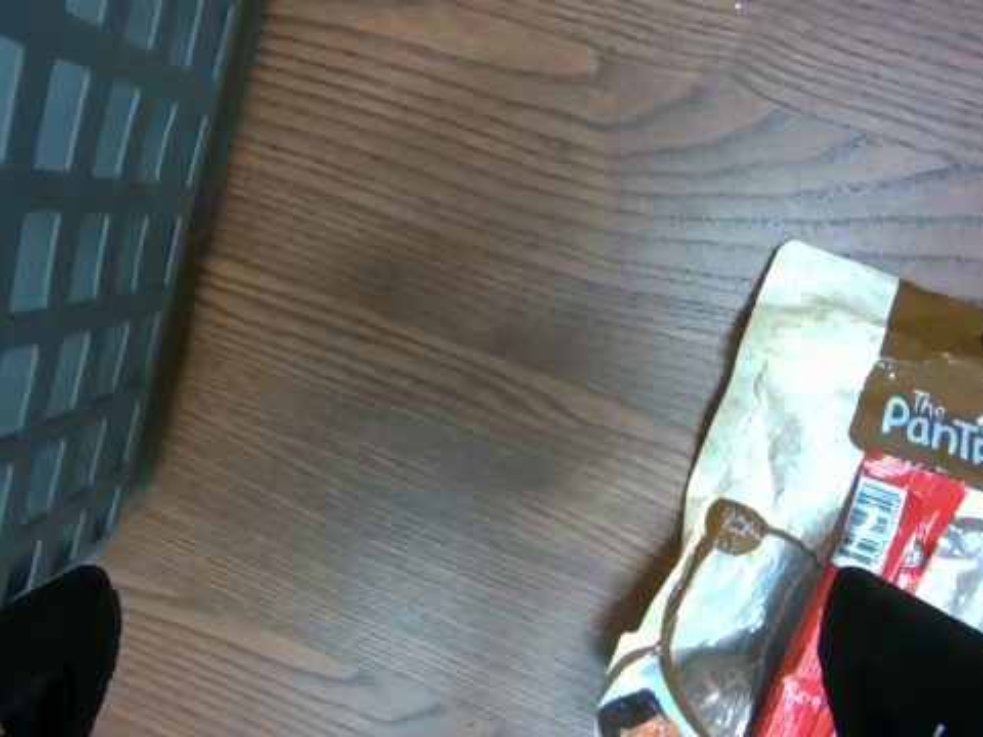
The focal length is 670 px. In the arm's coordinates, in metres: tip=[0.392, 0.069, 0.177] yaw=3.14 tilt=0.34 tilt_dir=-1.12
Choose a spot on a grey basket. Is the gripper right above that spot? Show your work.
Grey basket: at (13, 119)
Spot straight below the gripper: (525, 388)
Gap right in the image ≈ -0.101 m
Gap up in the image ≈ 0.078 m
Image right, in the arm's axes = (cos(yaw), sin(yaw)) = (cos(3.14), sin(3.14)) = (-1.000, 0.002)
Image up, in the arm's axes = (-sin(yaw), cos(yaw)) = (-0.002, -1.000)
Move = gap right × image right + gap up × image up = -0.101 × (-1.000, 0.002) + 0.078 × (-0.002, -1.000) = (0.101, -0.078) m
New position = tip + move = (0.392, 0.069) + (0.101, -0.078) = (0.493, -0.009) m
Length of the move = √(0.101² + (-0.078)²) = 0.128 m
Lined up (within 0.02 m)? 0.128 ≥ 0.02, so no
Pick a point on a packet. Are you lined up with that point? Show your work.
Packet: at (918, 381)
Spot straight below the gripper: (525, 388)
Gap right in the image ≈ 0.138 m
Gap up in the image ≈ 0.011 m
Image right, in the arm's axes = (cos(yaw), sin(yaw)) = (cos(3.14), sin(3.14)) = (-1.000, 0.002)
Image up, in the arm's axes = (-sin(yaw), cos(yaw)) = (-0.002, -1.000)
Move = gap right × image right + gap up × image up = 0.138 × (-1.000, 0.002) + 0.011 × (-0.002, -1.000) = (-0.138, -0.011) m
New position = tip + move = (0.392, 0.069) + (-0.138, -0.011) = (0.254, 0.058) m
Length of the move = √((-0.138)² + (-0.011)²) = 0.138 m
Lined up (within 0.02 m)? 0.138 ≥ 0.02, so no
